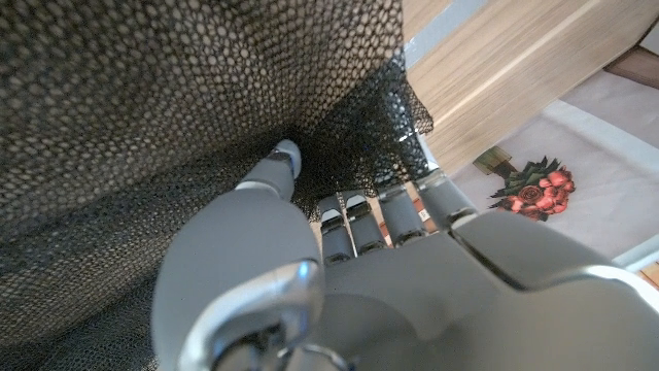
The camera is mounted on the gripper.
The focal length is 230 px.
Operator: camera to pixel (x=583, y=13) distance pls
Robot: That's 7.8 in.
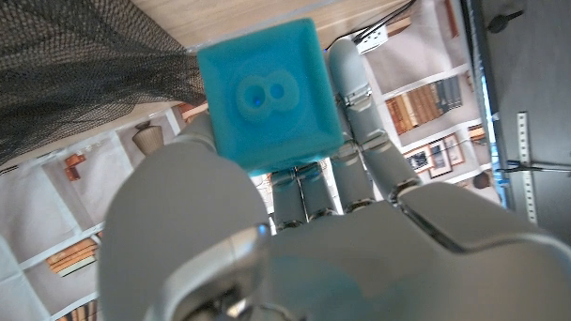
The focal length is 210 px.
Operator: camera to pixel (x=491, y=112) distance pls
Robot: That's 59.3 in.
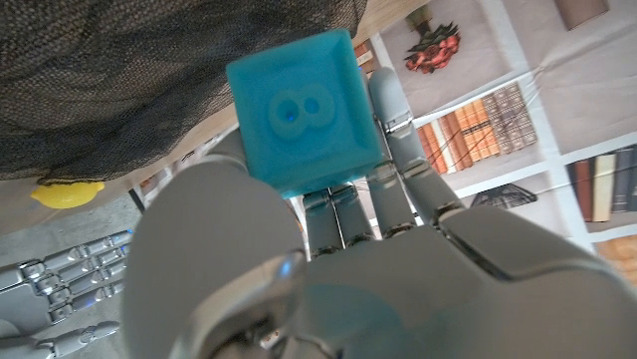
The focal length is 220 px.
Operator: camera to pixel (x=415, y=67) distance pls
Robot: That's 17.0 in.
